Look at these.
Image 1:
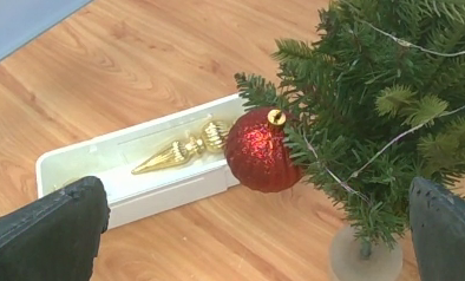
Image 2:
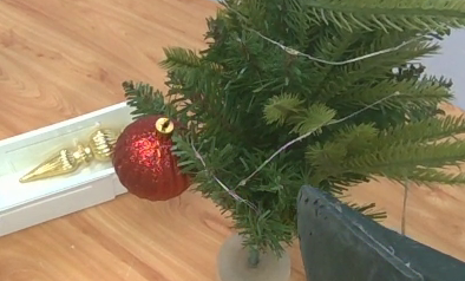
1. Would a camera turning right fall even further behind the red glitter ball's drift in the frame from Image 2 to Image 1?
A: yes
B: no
B
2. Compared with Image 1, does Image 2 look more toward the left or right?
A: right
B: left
A
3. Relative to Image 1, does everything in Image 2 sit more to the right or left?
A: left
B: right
A
